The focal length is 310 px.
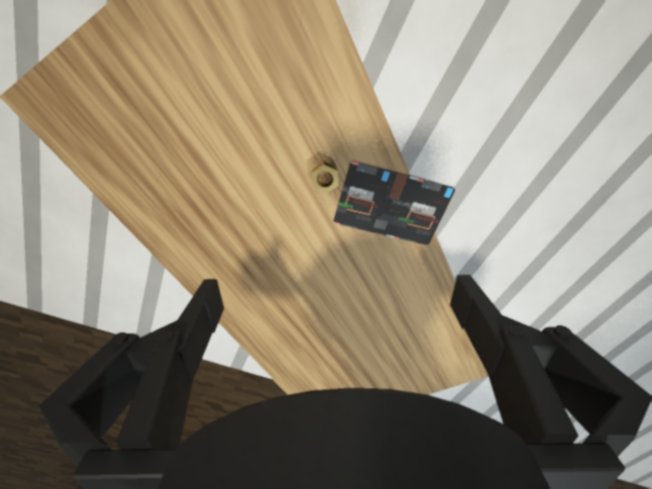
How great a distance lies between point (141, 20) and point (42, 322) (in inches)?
55.93

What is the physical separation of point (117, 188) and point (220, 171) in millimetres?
86

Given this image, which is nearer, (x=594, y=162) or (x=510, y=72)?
(x=510, y=72)

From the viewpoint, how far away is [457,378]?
0.358m

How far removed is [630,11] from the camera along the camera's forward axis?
189 millimetres

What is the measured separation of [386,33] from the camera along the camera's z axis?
0.195 metres

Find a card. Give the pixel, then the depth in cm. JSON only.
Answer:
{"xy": [391, 203], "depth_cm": 25.1}

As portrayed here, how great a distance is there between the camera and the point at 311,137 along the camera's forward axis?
0.227m

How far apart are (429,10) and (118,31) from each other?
0.634 feet

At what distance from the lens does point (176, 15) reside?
19.2cm

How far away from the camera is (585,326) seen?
31.7cm

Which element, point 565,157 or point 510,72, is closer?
point 510,72

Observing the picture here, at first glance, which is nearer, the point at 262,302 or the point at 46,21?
the point at 46,21

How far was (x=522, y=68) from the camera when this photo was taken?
0.671 ft

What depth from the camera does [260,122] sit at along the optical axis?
22.2 cm

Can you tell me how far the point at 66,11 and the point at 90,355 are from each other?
1.443 metres

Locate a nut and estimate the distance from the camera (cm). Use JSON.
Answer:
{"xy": [320, 184], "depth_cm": 23.7}

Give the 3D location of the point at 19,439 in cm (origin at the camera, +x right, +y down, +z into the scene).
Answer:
(-153.4, 97.7, 156.6)

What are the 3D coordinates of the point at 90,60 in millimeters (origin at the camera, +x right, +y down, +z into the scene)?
(-154, -120, 204)
